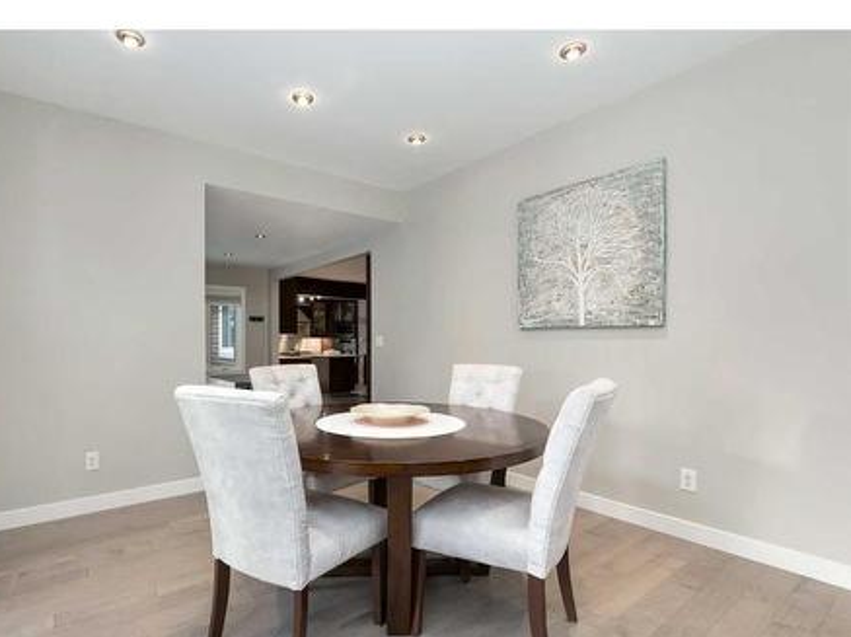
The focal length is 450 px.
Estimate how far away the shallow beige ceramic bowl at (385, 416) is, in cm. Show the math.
Opposite edges: (350, 414), (429, 414)
Real span: about 33.2 cm
Span in pixels = 429 - 350 = 79 px
Distance = focal length * real span / span in pixels = 450 * 33.2 / 79 = 189.1 cm
